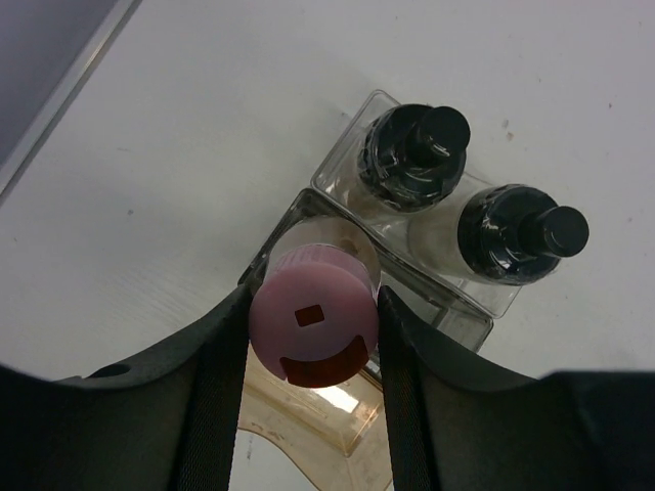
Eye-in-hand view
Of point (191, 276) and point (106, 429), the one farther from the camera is point (191, 276).
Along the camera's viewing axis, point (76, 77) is 31.3 centimetres out.
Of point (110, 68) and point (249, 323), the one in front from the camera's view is point (249, 323).
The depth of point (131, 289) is 30.8 centimetres.
